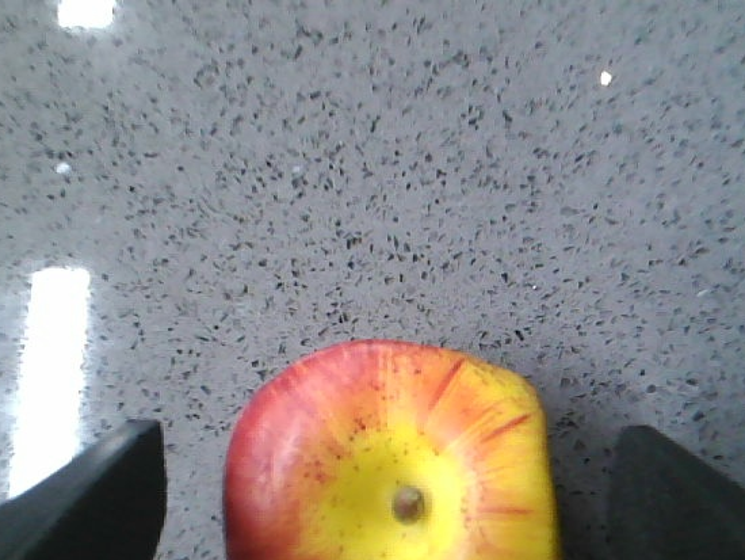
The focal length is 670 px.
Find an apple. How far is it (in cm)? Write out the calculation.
Location: (390, 521)
Edge pixels: (224, 495), (553, 495)
Apparent size = 553 − 224 = 329 px
True size ≈ 6.0 cm
Distance = focal length × true size / apparent size = 670 × 6.0 / 329 = 12.2 cm
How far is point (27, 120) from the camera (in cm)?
21.1
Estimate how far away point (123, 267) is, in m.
0.198
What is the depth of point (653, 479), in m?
0.099
